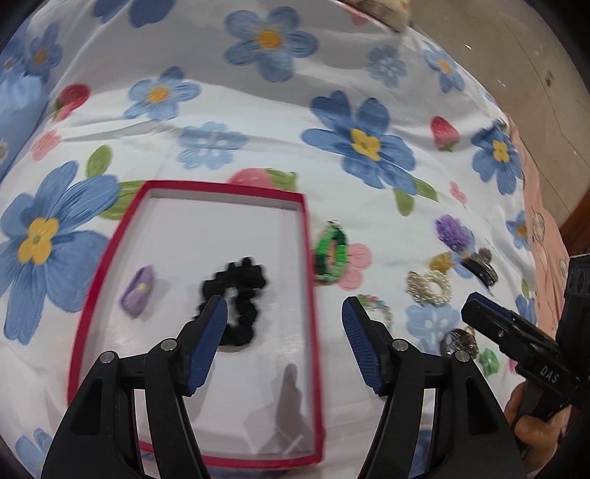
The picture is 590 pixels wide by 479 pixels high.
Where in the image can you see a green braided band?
(331,254)

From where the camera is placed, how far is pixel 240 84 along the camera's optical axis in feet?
1.15

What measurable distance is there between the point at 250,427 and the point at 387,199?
1.197 feet

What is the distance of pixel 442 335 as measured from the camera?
0.23 meters

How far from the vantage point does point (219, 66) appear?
315 millimetres

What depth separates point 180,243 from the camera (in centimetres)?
23.7

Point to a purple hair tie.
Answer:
(139, 291)

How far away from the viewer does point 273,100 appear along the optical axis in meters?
0.38

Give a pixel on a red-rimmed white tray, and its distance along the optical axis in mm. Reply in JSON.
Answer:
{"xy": [309, 280], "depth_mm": 215}

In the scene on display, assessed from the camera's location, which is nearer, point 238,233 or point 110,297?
point 110,297

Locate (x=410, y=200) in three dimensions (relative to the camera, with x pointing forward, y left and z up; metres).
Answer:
(0.367, -0.230, 0.076)

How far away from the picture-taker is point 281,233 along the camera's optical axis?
0.27m

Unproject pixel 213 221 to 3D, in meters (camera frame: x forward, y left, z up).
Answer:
(0.264, 0.085, 0.026)

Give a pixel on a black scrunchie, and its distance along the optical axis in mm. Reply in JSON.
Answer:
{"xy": [236, 299], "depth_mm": 194}

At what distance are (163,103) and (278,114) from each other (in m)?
0.22

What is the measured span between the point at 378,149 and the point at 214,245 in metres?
0.40

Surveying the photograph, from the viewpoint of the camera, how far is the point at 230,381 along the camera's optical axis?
0.16 metres

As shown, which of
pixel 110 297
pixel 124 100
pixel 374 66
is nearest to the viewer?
pixel 110 297

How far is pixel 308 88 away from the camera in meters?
0.38

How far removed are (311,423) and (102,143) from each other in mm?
482

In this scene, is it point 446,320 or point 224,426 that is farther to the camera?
point 446,320
